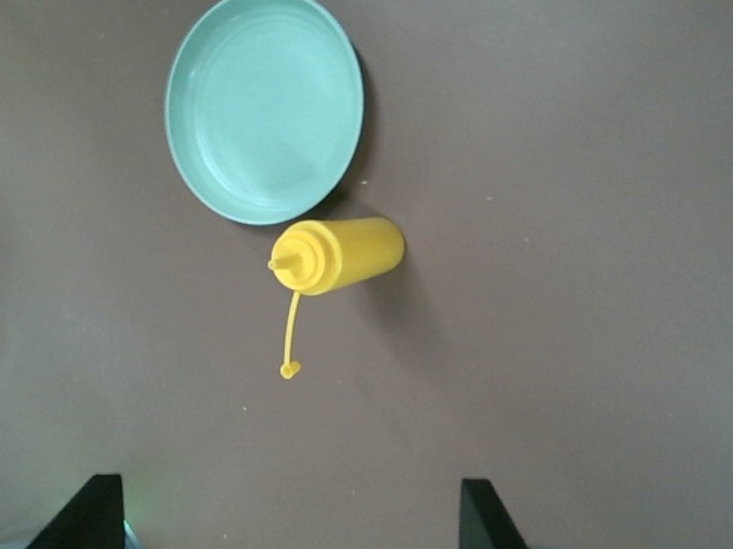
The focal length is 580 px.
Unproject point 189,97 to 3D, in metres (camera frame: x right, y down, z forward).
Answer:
(-0.166, -0.166, 0.531)

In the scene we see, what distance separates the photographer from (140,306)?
60.1 centimetres

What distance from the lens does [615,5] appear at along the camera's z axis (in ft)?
1.336

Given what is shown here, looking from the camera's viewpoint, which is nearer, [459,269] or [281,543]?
[459,269]

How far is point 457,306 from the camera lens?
1.556ft

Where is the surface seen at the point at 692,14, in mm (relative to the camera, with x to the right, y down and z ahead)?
(215, -173, 392)

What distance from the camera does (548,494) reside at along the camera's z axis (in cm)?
46.6

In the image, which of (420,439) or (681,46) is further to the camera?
(420,439)

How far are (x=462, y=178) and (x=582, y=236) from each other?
0.100 meters

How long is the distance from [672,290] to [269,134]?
1.140ft

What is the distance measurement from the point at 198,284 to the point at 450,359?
26.2 cm

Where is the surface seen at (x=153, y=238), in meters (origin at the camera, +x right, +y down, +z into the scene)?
(-0.221, -0.038, 0.584)

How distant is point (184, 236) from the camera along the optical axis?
1.864 feet

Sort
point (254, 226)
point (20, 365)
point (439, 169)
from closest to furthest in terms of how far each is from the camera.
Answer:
point (439, 169), point (254, 226), point (20, 365)

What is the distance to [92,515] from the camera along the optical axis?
0.416 ft

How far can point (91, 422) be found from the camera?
65.2 cm

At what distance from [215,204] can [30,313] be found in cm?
32.5

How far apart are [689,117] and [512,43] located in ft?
0.435

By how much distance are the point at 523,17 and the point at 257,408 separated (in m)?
0.414

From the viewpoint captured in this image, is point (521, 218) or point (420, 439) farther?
point (420, 439)

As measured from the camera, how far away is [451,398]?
485 mm

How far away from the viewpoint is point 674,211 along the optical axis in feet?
1.345

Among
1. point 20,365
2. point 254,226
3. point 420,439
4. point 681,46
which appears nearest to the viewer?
point 681,46
